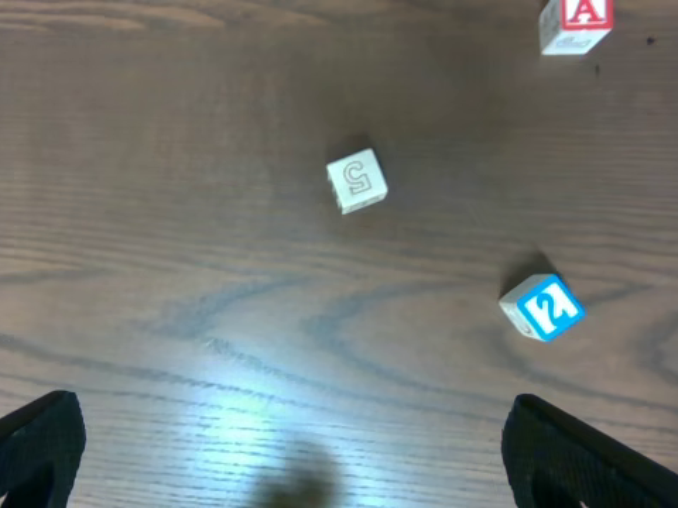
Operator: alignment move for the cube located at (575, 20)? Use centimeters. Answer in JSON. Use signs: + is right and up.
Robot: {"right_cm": 17, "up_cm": 8}
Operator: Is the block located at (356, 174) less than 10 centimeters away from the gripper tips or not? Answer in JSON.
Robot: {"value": false}
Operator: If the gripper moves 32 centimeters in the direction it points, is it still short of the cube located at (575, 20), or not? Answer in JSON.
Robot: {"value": false}
